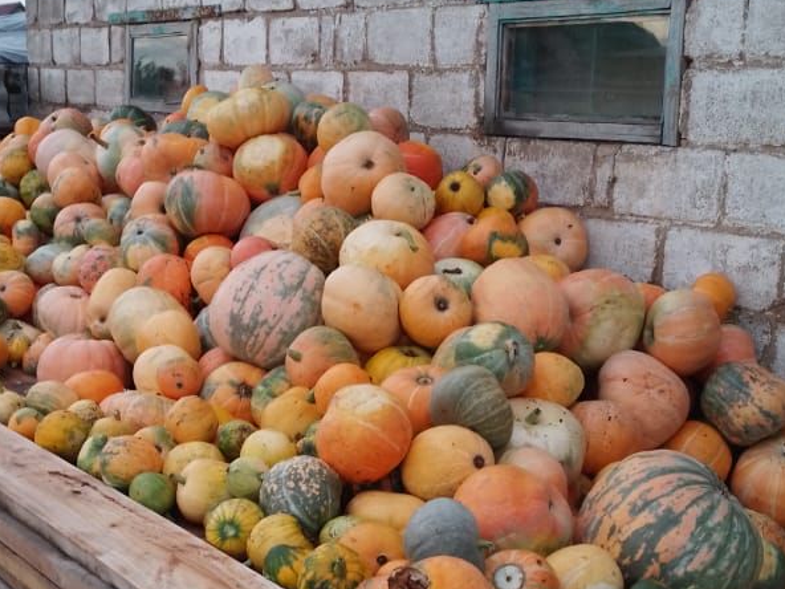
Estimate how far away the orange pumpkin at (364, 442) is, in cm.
340.0
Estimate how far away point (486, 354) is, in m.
3.723
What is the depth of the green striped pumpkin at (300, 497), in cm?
340.0
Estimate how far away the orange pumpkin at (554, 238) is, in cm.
487.5
